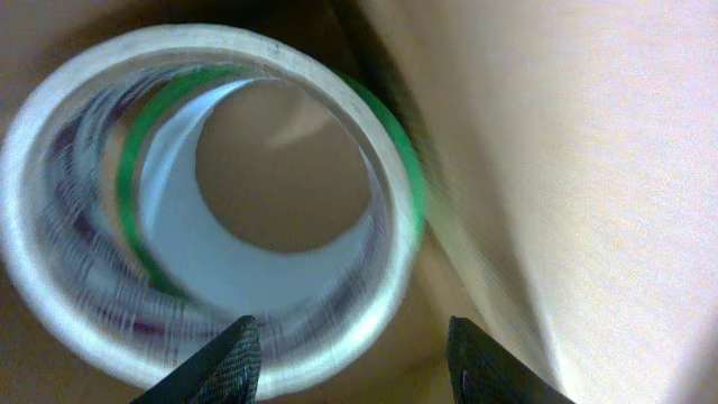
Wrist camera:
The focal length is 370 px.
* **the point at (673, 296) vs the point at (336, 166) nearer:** The point at (336, 166).
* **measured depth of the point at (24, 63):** 13.5 cm.
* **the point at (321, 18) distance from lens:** 14.0 cm.
